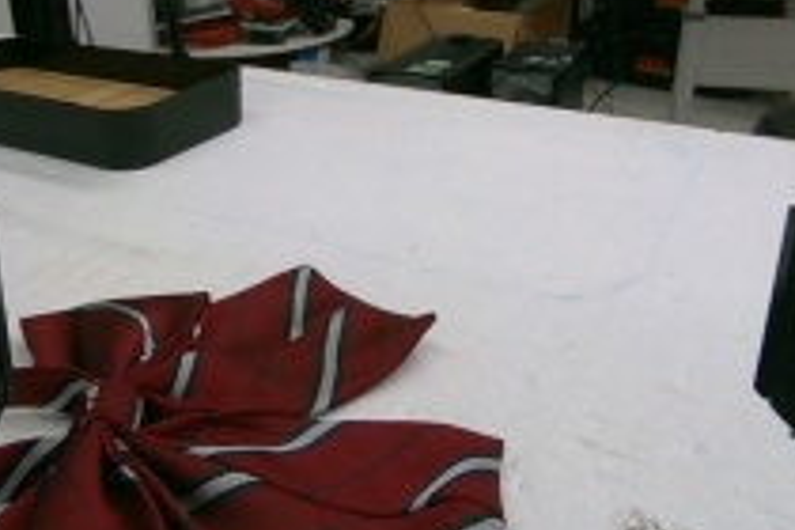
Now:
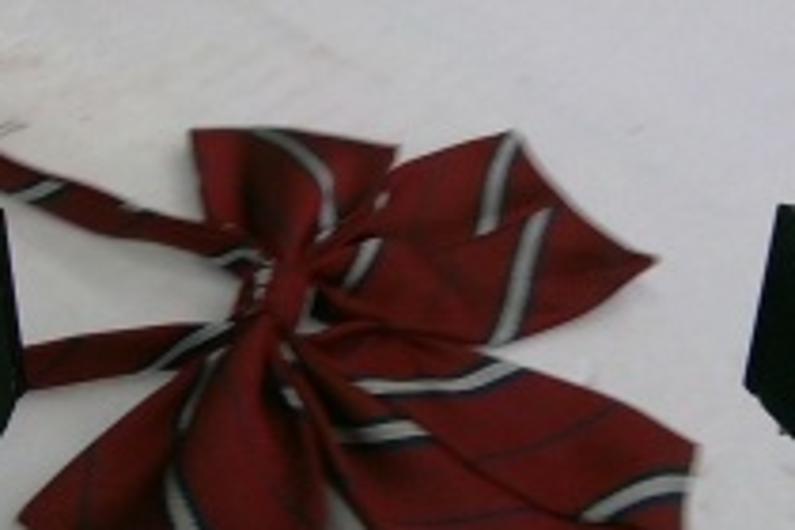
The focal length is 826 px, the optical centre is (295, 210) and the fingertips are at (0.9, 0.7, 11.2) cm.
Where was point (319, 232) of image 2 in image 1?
[142, 355]
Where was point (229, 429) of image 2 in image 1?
[71, 508]
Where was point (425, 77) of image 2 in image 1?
[231, 250]
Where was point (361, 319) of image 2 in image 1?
[190, 412]
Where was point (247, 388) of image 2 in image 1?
[87, 475]
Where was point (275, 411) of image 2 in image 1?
[114, 487]
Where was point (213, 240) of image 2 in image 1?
[45, 382]
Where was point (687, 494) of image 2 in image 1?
[498, 473]
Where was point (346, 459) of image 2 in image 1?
[185, 511]
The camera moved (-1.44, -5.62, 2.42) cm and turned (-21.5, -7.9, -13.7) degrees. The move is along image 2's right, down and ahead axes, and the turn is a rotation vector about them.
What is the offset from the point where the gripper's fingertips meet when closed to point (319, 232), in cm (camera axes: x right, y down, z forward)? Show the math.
In image 1: (142, 355)
Lens distortion: small
With the camera's turn undone = (142, 355) rotated by (21.5, 7.9, 13.7) degrees = (264, 17)
Disparity in y = 17 − 232 = -215 px
Pixels from centre = 17 − 210 = -193 px
Depth = (focal length × move down − pixels from centre × move ahead) ÷ disparity = (826 × (-5.62) − (-193) × 2.42) ÷ (-215) = (-4642.12 − (-467.06)) ÷ (-215) = -4175.06 ÷ (-215) = 19.4 cm
Right of the camera = (x − centre x) × depth ÷ focal length = (319 − 295) × 19.4 ÷ 826 = 0.6 cm
Down from the camera = (y − centre y) × depth ÷ focal length = (232 − 210) × 19.4 ÷ 826 = 0.5 cm
Offset = (right, down, depth) − fingertips = (0.6, 0.5, 19.4) − (0.9, 0.7, 11.2) = (-0.3, -0.2, 8.2) cm
Between the fingers? no
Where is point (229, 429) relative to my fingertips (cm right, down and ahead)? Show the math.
In image 1: (71, 508)
Lens distortion: small
With the camera's turn undone = (71, 508) rotated by (21.5, 7.9, 13.7) degrees = (174, 142)
Disparity in y = 142 − 429 = -287 px
Pixels from centre = 142 − 210 = -68 px
Depth = (focal length × move down − pixels from centre × move ahead) ÷ disparity = (826 × (-5.62) − (-68) × 2.42) ÷ (-287) = (-4642.12 − (-164.56)) ÷ (-287) = -4477.56 ÷ (-287) = 15.6 cm
Right of the camera = (x − centre x) × depth ÷ focal length = (229 − 295) × 15.6 ÷ 826 = -1.2 cm
Down from the camera = (y − centre y) × depth ÷ focal length = (429 − 210) × 15.6 ÷ 826 = 4.1 cm
Offset = (right, down, depth) − fingertips = (-1.2, 4.1, 15.6) − (0.9, 0.7, 11.2) = (-2.1, 3.4, 4.4) cm
Between the fingers? no
